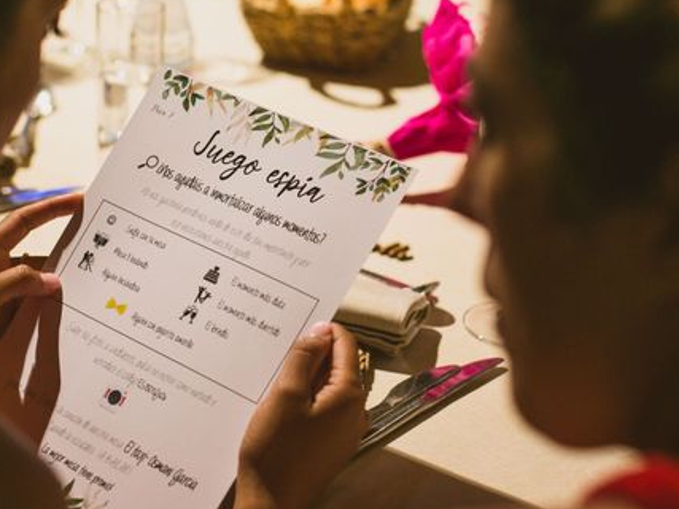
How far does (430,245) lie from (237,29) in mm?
722

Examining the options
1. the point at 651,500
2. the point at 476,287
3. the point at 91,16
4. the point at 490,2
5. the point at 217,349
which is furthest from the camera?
the point at 91,16

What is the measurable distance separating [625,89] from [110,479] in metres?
0.53

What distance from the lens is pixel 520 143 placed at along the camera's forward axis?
0.58m

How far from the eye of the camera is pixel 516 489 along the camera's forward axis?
894 millimetres

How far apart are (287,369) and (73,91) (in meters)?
0.83

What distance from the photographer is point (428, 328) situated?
1.08 meters

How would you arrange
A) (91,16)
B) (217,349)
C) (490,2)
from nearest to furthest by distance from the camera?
1. (490,2)
2. (217,349)
3. (91,16)

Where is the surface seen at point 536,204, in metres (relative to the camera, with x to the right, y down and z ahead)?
(0.10, -0.03, 0.58)

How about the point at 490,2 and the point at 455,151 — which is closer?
the point at 490,2

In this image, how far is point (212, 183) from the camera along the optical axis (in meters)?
0.95

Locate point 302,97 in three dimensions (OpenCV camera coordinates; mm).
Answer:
(-50, -213, 1554)

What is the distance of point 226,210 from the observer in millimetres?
938

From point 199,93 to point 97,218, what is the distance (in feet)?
0.46

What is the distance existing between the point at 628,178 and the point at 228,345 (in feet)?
1.45

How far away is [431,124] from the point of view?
1.20m

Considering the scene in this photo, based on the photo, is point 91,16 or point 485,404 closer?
point 485,404

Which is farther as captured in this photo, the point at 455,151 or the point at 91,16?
the point at 91,16

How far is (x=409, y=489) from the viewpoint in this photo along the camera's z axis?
90 centimetres

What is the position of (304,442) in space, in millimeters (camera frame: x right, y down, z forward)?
(-26, 140, 855)

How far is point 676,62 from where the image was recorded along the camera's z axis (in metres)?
0.50

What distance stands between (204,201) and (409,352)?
24cm

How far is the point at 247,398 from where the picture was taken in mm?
877
